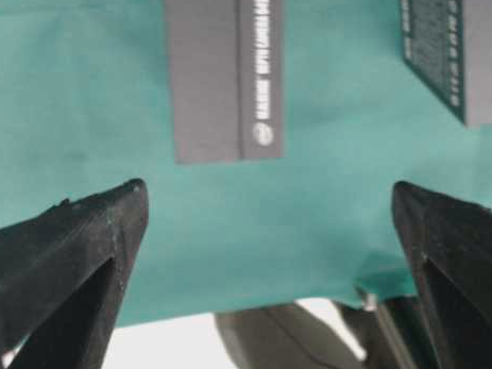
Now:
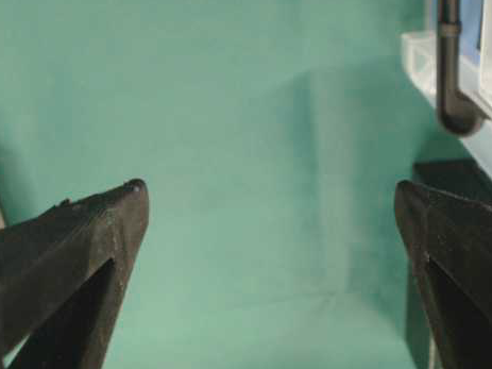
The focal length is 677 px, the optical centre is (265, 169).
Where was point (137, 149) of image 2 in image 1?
out of view
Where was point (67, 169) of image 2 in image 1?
out of view
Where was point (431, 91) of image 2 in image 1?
out of view
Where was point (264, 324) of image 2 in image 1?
out of view
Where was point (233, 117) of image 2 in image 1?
out of view
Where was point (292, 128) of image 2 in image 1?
out of view
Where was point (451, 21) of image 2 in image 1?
out of view
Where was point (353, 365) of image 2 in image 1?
[108, 117]
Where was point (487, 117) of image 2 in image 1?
out of view
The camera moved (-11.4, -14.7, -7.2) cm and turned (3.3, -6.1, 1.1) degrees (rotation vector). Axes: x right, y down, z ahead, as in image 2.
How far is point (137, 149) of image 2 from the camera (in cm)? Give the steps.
Same point in image 1: out of view, so can't triangulate
Depth ≈ 39.4 cm
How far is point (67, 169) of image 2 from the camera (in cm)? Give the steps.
Same point in image 1: out of view, so can't triangulate
Depth ≈ 39.4 cm
